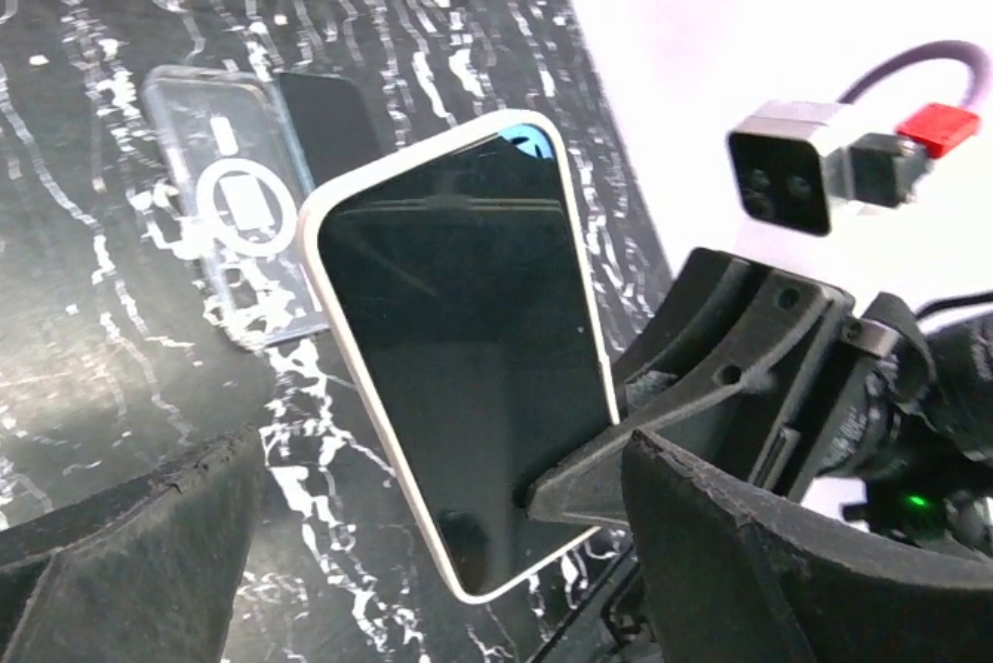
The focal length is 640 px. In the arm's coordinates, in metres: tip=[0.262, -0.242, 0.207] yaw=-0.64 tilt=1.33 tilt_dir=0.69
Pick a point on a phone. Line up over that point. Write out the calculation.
Phone: pixel (442, 248)
Where the gripper would land: (137, 510)
Gap right in the picture ≈ -0.003 m
Gap up in the picture ≈ 0.048 m
Picture right, in the arm's axes = (cos(yaw), sin(yaw)) = (cos(-0.64), sin(-0.64)) = (0.802, -0.597)
Picture up, in the arm's axes = (-sin(yaw), cos(yaw)) = (0.597, 0.802)
Move = gap right · picture right + gap up · picture up = -0.003 · (0.802, -0.597) + 0.048 · (0.597, 0.802) = (0.026, 0.040) m
Goal = tip + move = (0.262, -0.242) + (0.026, 0.040) = (0.288, -0.202) m
Distance to move = √(0.026² + 0.040²) = 0.048 m
Already lined up (within 0.02 m)? 0.048 ≥ 0.02, so no
